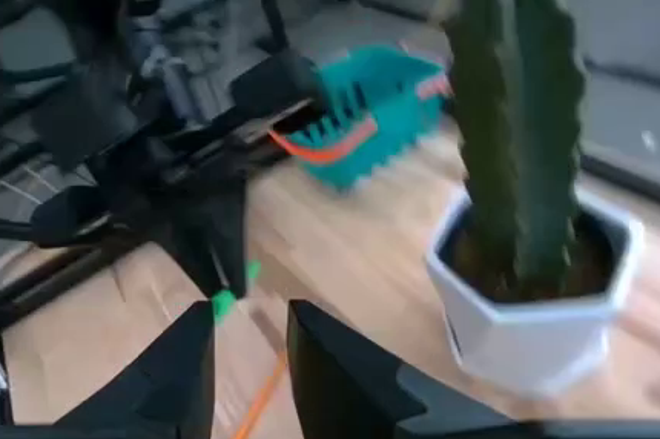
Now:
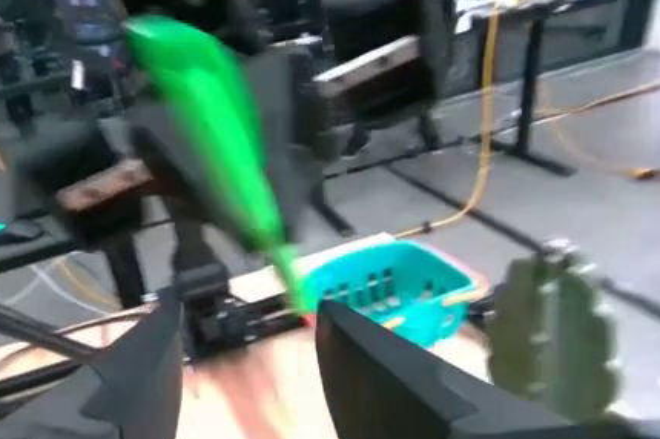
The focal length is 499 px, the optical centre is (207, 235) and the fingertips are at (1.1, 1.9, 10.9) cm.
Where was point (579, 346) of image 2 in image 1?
[543, 58]
